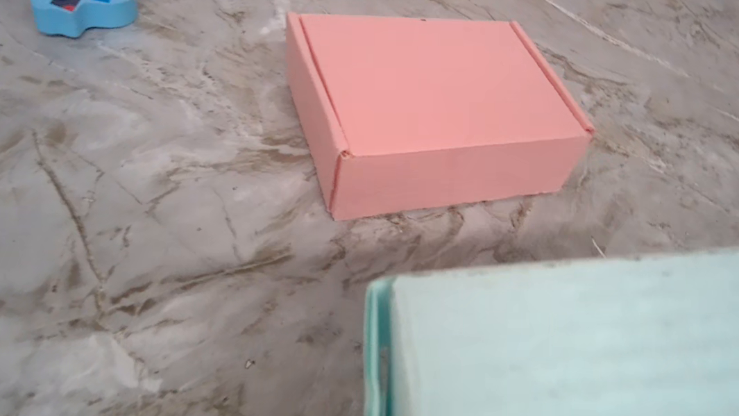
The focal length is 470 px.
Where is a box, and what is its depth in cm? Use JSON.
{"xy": [440, 117], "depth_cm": 24.1}
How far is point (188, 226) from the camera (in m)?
0.22
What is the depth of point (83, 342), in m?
0.18
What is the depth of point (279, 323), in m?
0.21
